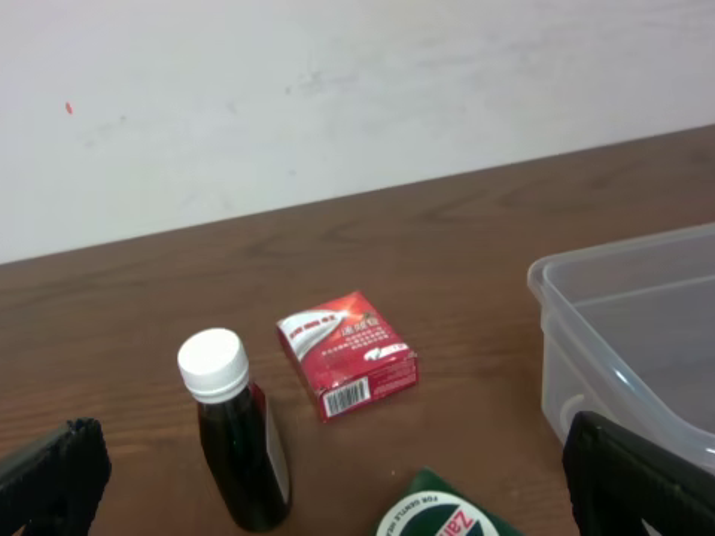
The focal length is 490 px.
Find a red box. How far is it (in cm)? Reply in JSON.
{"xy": [355, 359], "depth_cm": 31.5}
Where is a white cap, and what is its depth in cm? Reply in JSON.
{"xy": [212, 358], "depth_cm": 22.0}
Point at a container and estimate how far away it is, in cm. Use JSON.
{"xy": [669, 305], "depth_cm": 27.9}
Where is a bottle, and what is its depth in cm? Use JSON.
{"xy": [239, 432], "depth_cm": 22.8}
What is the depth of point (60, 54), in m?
0.503
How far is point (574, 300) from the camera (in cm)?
26.0
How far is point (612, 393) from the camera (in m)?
0.196
